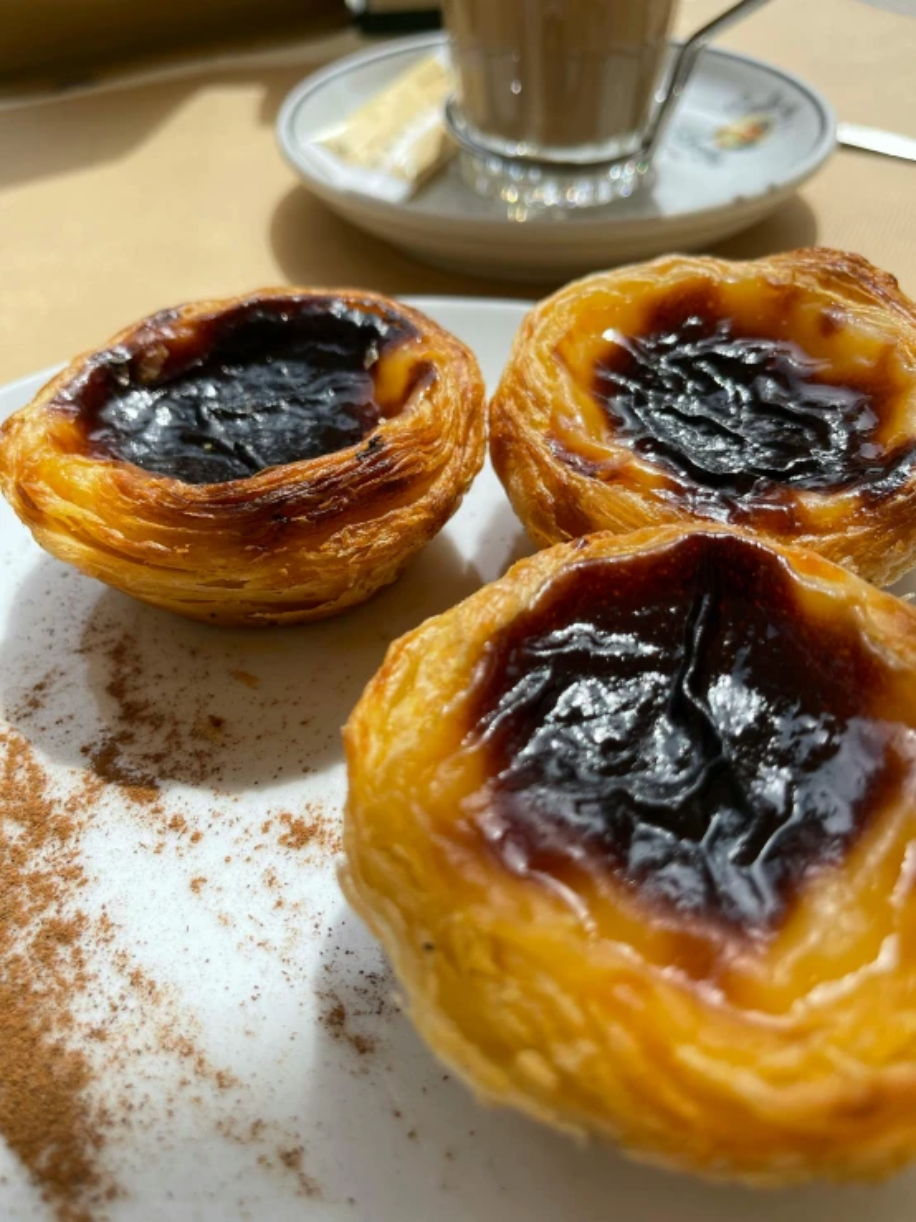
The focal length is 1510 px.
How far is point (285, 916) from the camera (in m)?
0.277
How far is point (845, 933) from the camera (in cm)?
24.4
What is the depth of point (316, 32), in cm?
54.4
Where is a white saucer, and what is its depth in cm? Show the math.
Position in the image: (604, 232)
Opposite edges: (306, 177), (817, 167)
Apparent size = sqrt((817 - 306)^2 + (177 - 167)^2) = 511 px
Actual size: about 13.7 cm
Depth = focal length * actual size / apparent size = 1510 * 13.7 / 511 = 40.5 cm
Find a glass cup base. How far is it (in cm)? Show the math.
Position in the image: (541, 174)
Opposite edges: (458, 159), (645, 186)
Apparent size = sqrt((645 - 458)^2 + (186 - 159)^2) = 189 px
Actual size: about 5.1 cm
Depth = focal length * actual size / apparent size = 1510 * 5.1 / 189 = 40.7 cm
